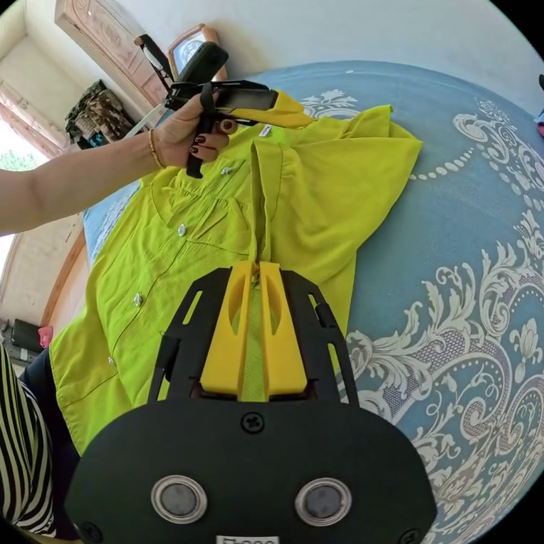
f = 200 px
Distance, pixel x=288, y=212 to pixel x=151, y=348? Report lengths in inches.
9.2 inches

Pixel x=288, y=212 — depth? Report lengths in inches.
7.7 inches

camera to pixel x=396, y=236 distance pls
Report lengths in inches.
6.9 inches

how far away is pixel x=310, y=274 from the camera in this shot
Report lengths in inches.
7.0 inches

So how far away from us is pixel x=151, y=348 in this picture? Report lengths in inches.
8.5 inches

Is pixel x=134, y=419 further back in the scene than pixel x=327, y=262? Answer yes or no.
no

